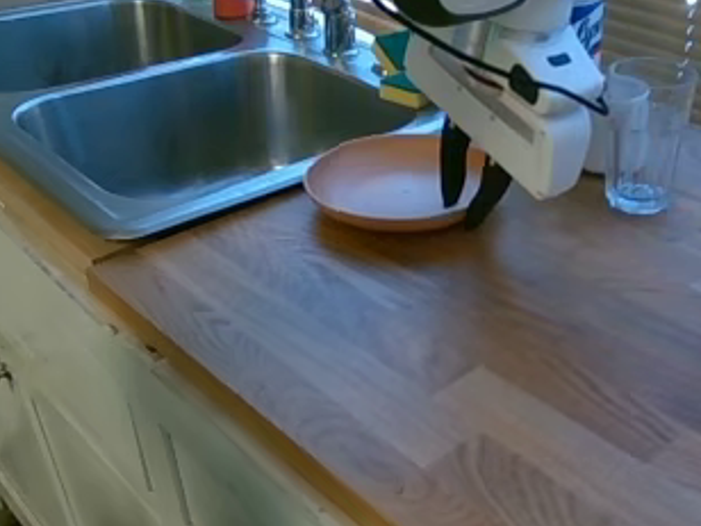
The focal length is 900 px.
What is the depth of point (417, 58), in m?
0.781
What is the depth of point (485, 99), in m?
0.730
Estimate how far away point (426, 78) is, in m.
0.780
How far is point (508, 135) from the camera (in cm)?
71.8
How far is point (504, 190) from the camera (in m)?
0.782
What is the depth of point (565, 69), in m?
0.670
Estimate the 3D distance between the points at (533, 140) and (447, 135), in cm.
12.0
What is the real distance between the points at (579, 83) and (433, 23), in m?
0.128
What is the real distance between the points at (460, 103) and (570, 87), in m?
0.123
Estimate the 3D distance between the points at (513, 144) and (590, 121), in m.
0.066
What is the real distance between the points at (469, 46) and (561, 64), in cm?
7.1
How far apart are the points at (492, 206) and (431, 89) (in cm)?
11.4
